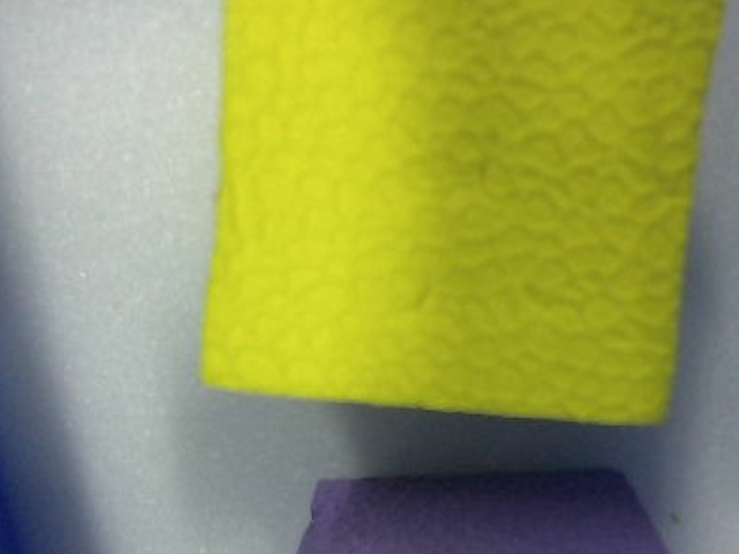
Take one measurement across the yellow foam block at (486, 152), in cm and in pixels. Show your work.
Real size ~ 5.6 cm
Endpoints: (224, 129), (695, 172)
Apparent size = sqrt((695 - 224)**2 + (172 - 129)**2) = 473 px
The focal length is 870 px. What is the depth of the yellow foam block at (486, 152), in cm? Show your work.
Depth = focal length * real size / apparent size = 870 * 5.6 / 473 = 10.3 cm
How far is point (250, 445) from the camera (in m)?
0.176
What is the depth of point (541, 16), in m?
0.101
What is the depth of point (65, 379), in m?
0.173
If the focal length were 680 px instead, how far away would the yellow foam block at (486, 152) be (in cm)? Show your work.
Depth = focal length * real size / apparent size = 680 * 5.6 / 473 = 8.1 cm
